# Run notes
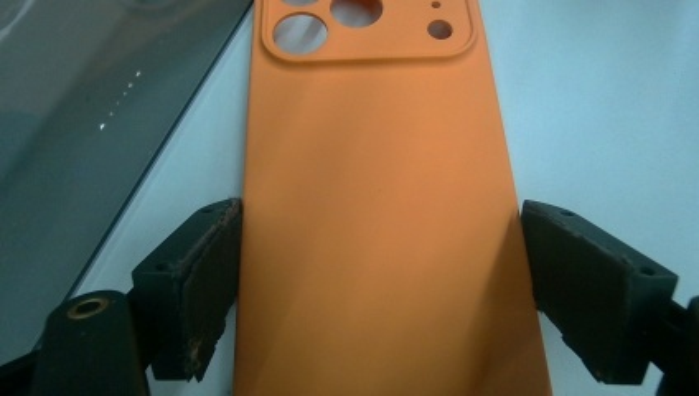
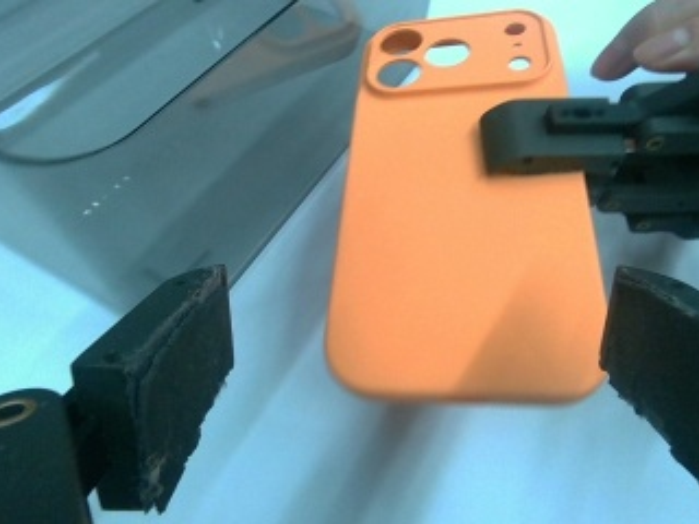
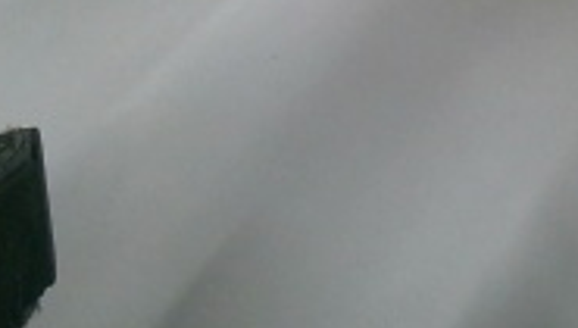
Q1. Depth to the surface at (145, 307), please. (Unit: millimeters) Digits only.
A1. 125

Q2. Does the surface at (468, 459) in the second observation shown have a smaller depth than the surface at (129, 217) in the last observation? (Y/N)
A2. N

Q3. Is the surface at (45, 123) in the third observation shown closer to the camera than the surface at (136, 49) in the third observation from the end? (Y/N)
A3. N

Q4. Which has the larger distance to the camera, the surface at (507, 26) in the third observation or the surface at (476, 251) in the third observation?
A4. surface at (507, 26) in the third observation

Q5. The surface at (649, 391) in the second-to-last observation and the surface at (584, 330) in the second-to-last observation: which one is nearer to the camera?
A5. surface at (649, 391) in the second-to-last observation

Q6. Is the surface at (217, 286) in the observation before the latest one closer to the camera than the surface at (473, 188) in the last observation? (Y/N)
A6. Y

